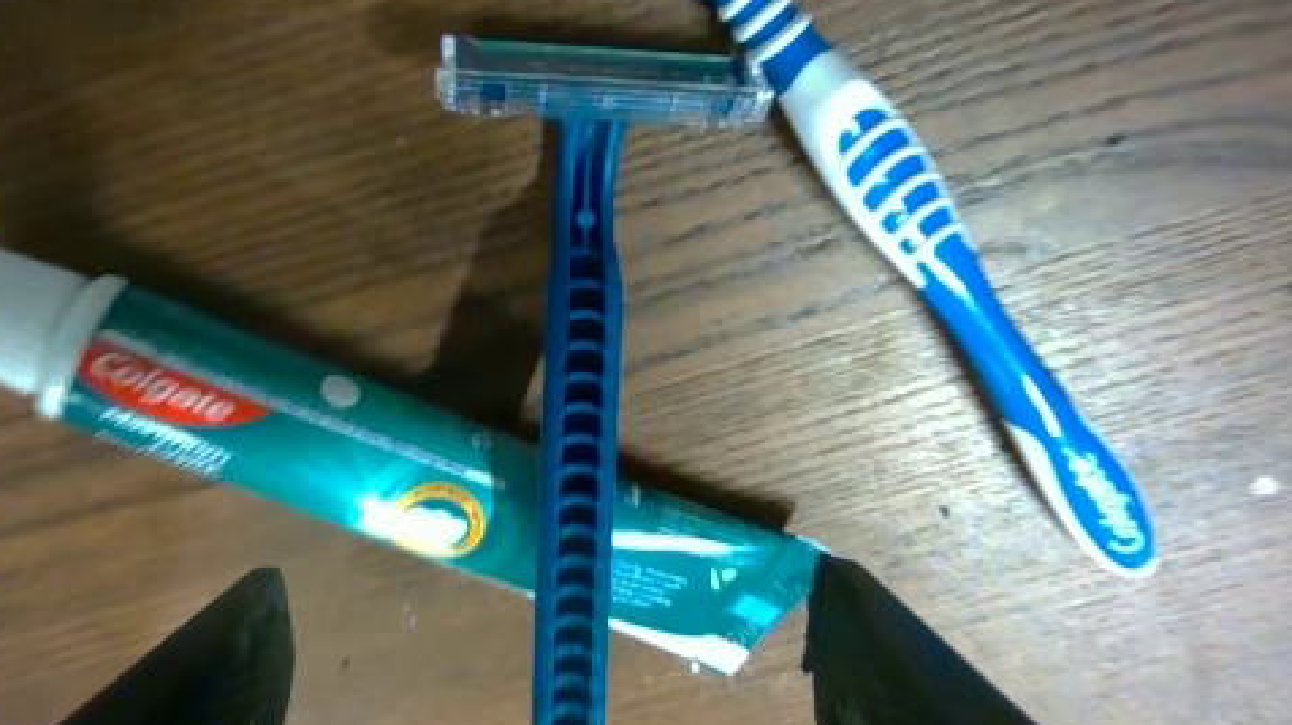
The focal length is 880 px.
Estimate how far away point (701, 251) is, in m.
0.136
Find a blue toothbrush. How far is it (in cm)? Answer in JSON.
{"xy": [861, 145], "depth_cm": 11.6}
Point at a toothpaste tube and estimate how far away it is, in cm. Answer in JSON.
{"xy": [131, 367], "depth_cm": 11.8}
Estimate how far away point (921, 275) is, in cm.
12.7
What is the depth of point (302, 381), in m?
0.126
